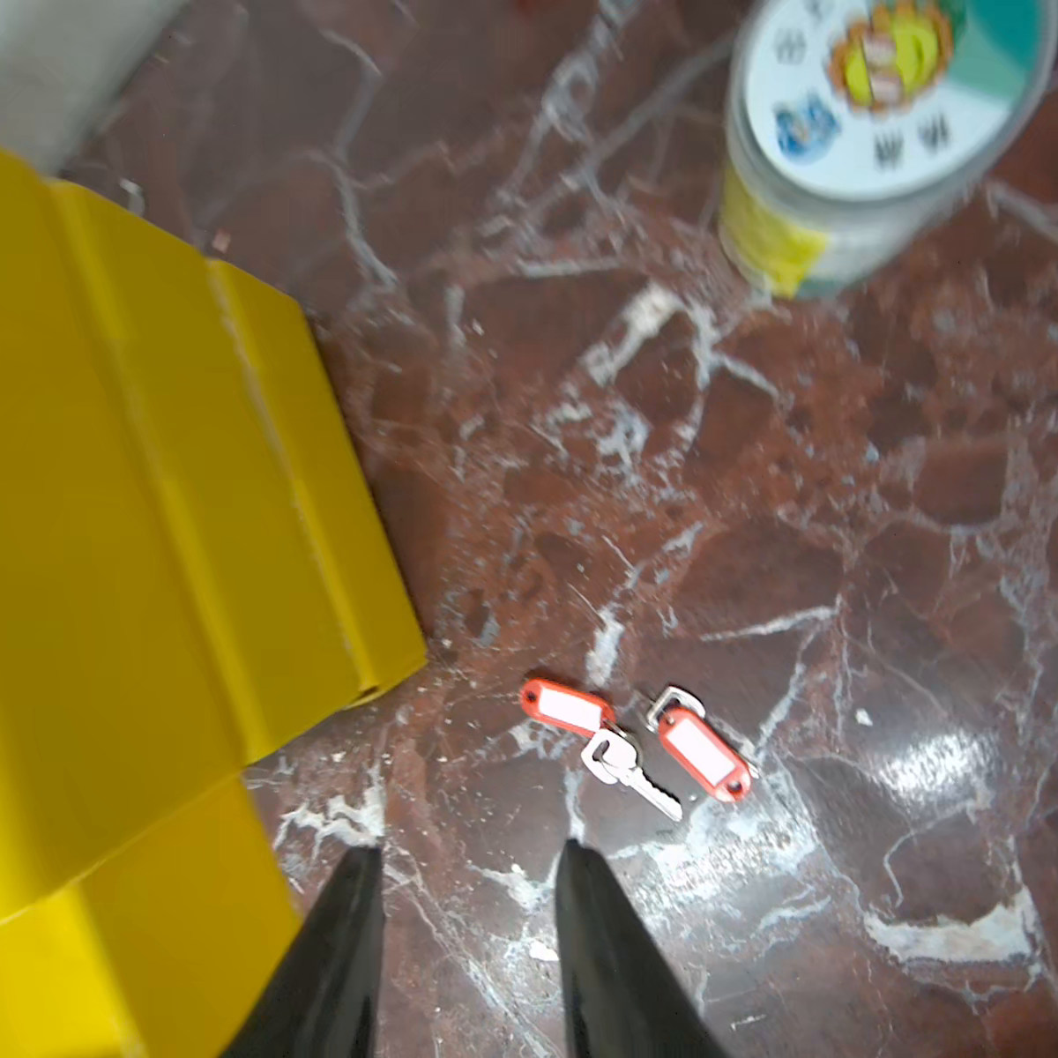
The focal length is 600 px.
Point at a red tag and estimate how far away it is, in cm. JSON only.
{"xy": [554, 703], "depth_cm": 30.8}
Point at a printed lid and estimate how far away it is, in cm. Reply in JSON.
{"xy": [883, 85], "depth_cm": 17.9}
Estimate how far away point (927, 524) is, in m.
0.26
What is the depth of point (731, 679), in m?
0.28
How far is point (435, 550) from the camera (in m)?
0.33
